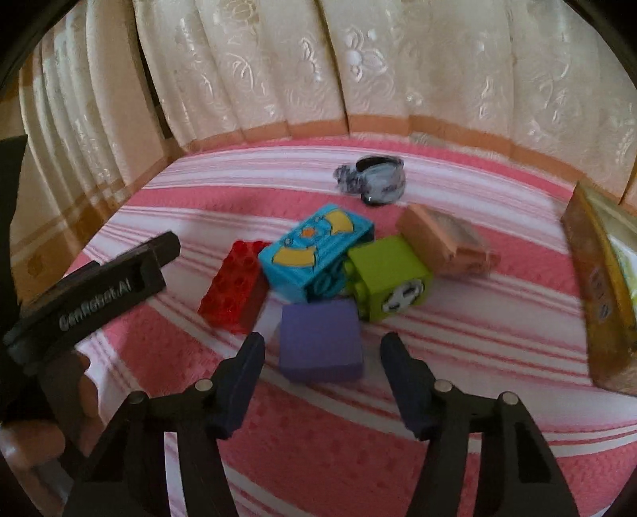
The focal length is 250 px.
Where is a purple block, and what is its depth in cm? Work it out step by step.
Pixel: (321, 343)
Opposite edges: (280, 343), (361, 339)
Size in pixels = √((361 − 280)² + (343 − 339)²) = 81 px
Real size ≈ 3.9 cm
Depth = focal length × real size ÷ size in pixels = 250 × 3.9 ÷ 81 = 12.0 cm
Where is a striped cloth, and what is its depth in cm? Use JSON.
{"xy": [323, 449], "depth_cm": 9.5}
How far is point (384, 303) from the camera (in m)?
0.12
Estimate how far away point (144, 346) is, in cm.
14.3
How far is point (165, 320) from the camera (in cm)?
15.7
